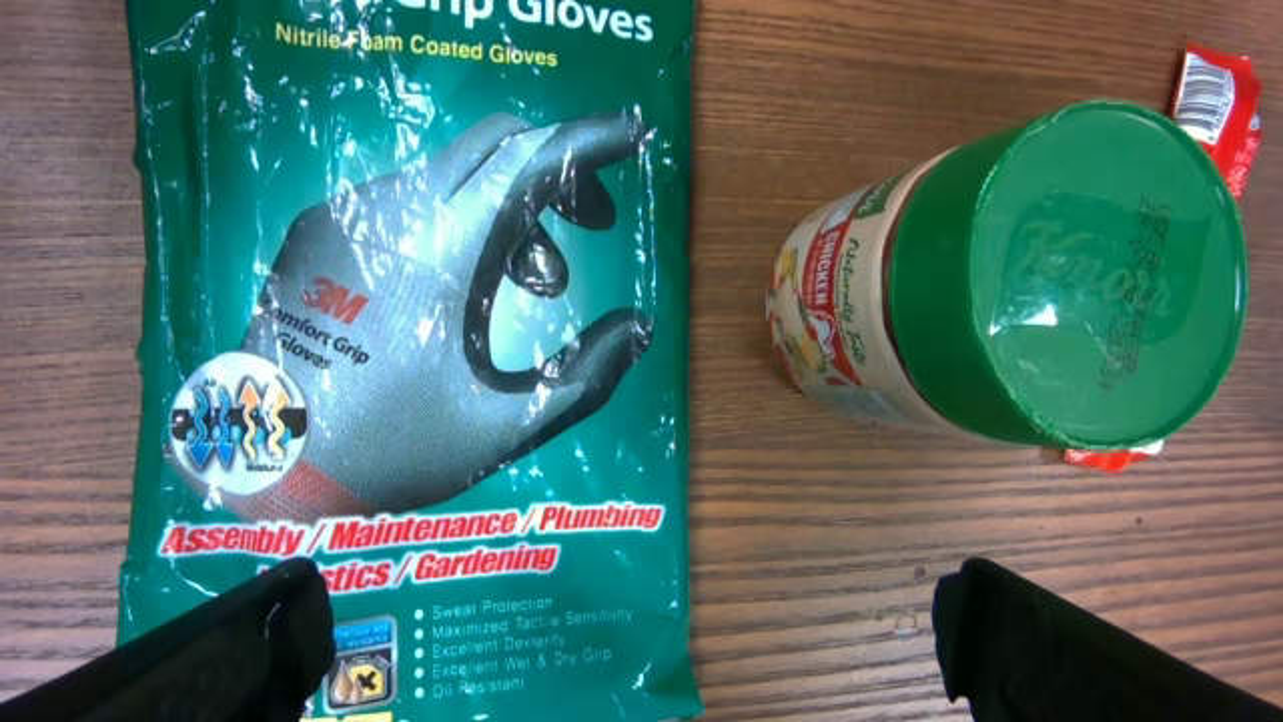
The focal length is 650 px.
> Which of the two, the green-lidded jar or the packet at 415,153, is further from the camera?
the packet
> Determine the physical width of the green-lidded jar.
5.9 cm
